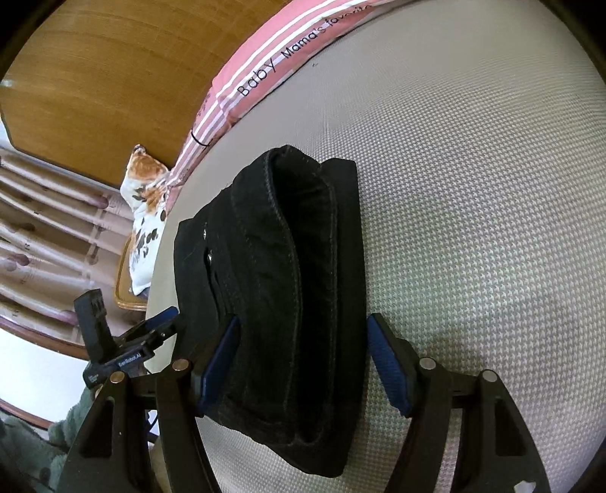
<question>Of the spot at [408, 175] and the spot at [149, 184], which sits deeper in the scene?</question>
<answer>The spot at [149, 184]</answer>
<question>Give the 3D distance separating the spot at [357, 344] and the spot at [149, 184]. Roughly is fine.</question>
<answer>99 centimeters</answer>
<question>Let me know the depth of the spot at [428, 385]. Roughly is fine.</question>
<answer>6 centimeters</answer>
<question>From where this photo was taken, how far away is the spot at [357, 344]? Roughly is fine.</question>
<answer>11 centimeters</answer>
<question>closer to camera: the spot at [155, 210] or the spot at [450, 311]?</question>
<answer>The spot at [450, 311]</answer>
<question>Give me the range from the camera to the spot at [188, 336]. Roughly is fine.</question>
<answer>23 centimeters</answer>
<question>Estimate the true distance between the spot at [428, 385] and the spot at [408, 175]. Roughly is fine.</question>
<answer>11 centimeters</answer>
